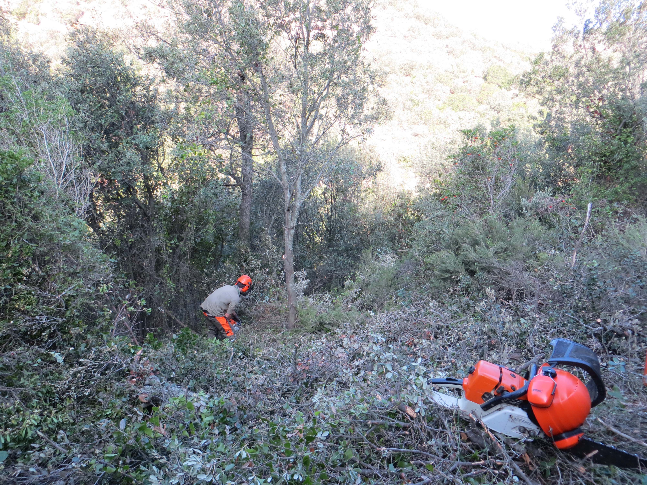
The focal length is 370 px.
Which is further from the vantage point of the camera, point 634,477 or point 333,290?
point 333,290

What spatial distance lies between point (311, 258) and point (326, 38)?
5947 millimetres

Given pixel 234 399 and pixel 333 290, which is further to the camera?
pixel 333 290

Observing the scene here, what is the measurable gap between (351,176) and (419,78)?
49.9 ft

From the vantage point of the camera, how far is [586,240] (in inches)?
211

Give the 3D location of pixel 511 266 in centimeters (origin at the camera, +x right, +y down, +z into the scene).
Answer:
(285, 37, 552)

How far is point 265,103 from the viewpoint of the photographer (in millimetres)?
7254

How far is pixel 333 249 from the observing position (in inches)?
432

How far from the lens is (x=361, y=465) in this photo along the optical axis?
7.68ft

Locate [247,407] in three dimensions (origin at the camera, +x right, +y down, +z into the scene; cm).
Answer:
(-63, 137, 304)

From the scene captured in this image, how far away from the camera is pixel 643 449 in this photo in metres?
2.07

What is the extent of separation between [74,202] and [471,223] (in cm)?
621

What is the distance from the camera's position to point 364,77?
7281 millimetres

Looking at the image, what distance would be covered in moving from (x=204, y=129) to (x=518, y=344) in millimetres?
6408

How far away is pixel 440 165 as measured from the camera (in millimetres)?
11977

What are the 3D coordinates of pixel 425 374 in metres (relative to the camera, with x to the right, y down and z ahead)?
(0.85, 1.10, 3.03)

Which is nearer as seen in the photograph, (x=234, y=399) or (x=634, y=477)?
(x=634, y=477)

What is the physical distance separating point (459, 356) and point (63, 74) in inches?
364

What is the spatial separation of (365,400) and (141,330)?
6.30 metres

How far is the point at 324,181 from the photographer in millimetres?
10039

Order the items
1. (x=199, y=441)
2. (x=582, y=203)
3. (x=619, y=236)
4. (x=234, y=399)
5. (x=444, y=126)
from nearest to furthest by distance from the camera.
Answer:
1. (x=199, y=441)
2. (x=234, y=399)
3. (x=619, y=236)
4. (x=582, y=203)
5. (x=444, y=126)

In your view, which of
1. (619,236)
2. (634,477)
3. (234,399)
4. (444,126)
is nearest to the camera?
(634,477)

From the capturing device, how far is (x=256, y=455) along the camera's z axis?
7.48ft
